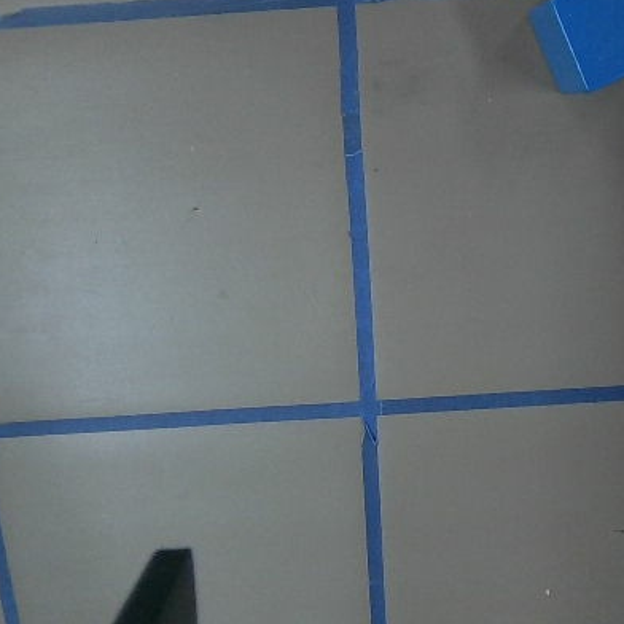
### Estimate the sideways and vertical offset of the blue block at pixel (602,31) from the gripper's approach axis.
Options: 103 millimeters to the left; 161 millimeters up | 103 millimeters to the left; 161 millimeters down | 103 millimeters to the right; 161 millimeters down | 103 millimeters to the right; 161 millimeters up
103 millimeters to the right; 161 millimeters up

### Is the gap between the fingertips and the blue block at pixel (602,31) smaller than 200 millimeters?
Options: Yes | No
No

